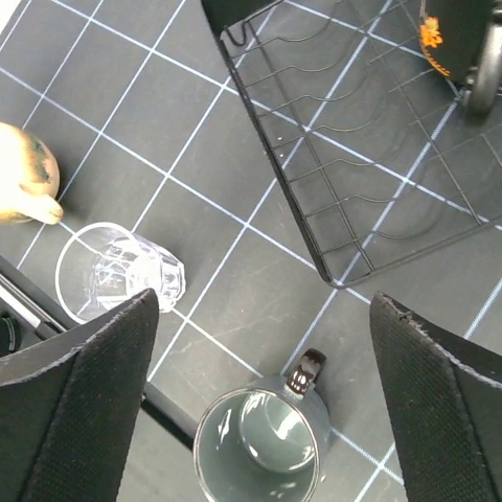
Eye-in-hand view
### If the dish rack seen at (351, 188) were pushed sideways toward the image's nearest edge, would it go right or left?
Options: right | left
right

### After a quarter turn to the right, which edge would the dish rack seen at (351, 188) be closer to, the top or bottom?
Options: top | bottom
bottom

